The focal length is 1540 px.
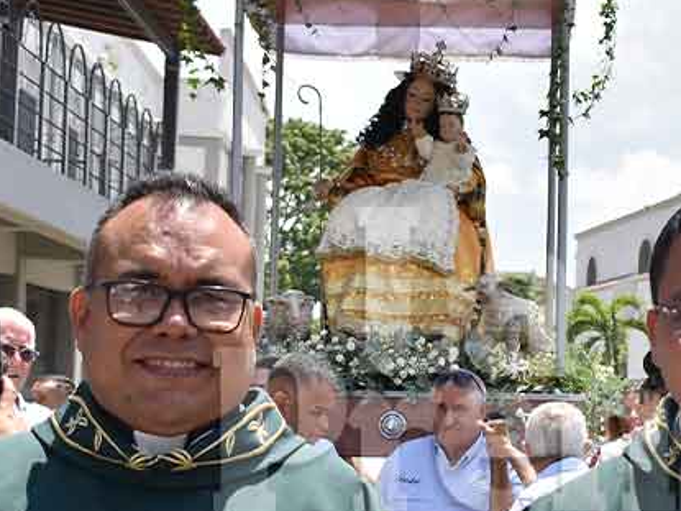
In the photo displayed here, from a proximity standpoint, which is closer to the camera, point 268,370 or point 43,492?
point 43,492

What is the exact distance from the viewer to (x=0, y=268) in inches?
745

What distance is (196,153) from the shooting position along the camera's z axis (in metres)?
29.1

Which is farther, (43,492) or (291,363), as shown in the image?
(291,363)

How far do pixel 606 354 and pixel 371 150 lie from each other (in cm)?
2191

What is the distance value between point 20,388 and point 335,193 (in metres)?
4.39

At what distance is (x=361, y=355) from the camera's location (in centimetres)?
949

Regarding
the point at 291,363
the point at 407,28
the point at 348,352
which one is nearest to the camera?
the point at 291,363

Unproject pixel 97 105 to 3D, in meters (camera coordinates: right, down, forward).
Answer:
(-2.86, -1.76, 19.16)

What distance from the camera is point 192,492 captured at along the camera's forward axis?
2.49 m

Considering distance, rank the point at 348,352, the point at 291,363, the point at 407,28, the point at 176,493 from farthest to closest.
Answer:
the point at 407,28 → the point at 348,352 → the point at 291,363 → the point at 176,493

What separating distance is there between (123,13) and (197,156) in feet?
33.0

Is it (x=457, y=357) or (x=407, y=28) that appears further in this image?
(x=407, y=28)

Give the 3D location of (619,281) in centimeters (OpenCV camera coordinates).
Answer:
(853, 77, 4666)

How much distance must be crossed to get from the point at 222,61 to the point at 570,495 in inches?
848

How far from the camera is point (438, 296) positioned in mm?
9905

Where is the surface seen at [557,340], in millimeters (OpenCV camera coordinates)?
(1408, 551, 9953)

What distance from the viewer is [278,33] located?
36.4ft

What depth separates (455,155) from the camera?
10.3 m

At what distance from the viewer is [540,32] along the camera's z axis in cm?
1143

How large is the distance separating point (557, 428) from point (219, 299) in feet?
11.2

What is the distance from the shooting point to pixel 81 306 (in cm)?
261

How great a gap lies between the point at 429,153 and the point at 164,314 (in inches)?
309
